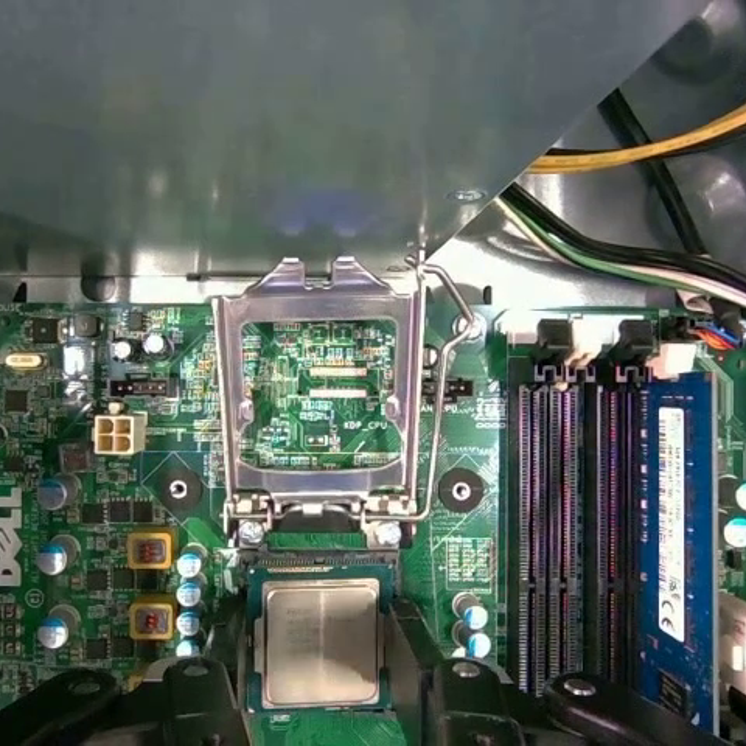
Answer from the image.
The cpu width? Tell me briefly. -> 1.1 inches or so.
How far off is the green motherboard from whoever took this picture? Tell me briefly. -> Approximately 6.5 inches.
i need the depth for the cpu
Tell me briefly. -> That's 6.1 inches.
